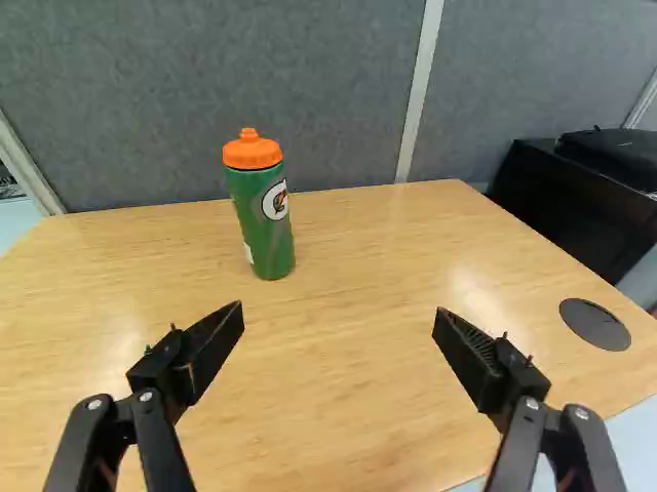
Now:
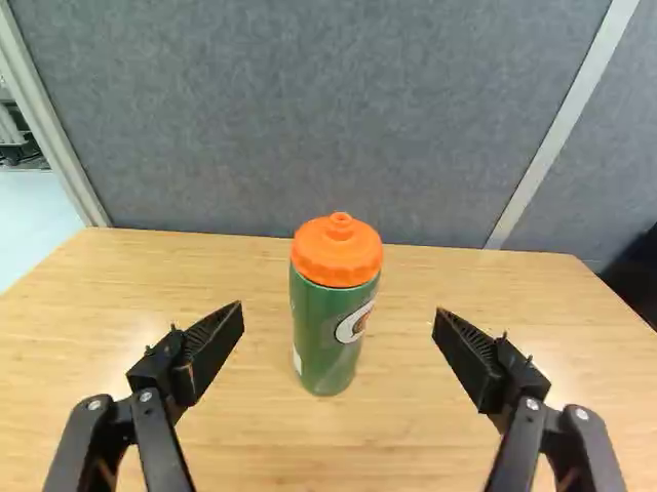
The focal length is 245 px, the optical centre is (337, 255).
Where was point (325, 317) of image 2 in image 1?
[253, 195]
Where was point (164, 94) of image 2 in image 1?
[101, 84]
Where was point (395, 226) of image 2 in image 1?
[321, 175]
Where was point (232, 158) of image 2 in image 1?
[170, 133]
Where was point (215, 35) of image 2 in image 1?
[137, 30]
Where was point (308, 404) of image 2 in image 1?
[265, 286]
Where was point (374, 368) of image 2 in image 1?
[310, 261]
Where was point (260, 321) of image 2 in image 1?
[220, 250]
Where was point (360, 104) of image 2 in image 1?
[267, 74]
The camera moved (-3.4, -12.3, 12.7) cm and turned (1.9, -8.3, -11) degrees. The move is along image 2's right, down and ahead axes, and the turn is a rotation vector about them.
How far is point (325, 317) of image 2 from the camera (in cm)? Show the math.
Same point in image 1: (253, 195)
Lens distortion: small
With the camera's turn undone = (253, 195) rotated by (-1.9, 8.3, 11) degrees = (303, 194)
Disparity in y = 194 - 317 = -123 px
Pixels from centre = 194 - 255 = -61 px
Depth = (focal length * move down - pixels from centre * move ahead) / disparity = (245 * (-12.3) - (-61) * 12.7) / (-123) = (-3013.5 - (-774.7)) / (-123) = -2238.8 / (-123) = 18.2 cm
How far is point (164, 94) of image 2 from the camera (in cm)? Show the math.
Same point in image 1: (101, 84)
Lens distortion: too large to triangulate
Estimated depth: about 37.1 cm
